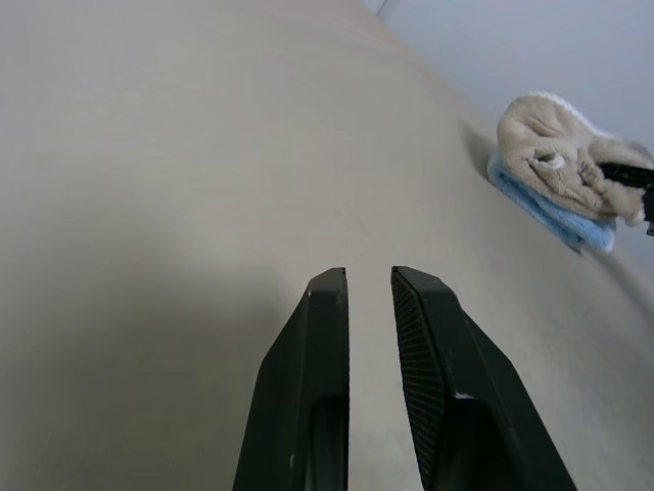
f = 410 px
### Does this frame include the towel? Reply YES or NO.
YES.

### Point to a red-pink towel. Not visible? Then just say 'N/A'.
N/A

